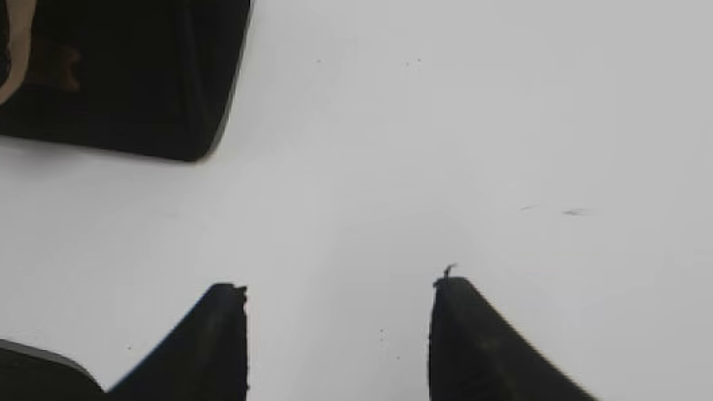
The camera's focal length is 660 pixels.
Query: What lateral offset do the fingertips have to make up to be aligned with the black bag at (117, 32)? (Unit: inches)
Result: 4.3 inches to the left.
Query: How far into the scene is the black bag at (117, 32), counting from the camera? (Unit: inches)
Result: 13.1 inches.
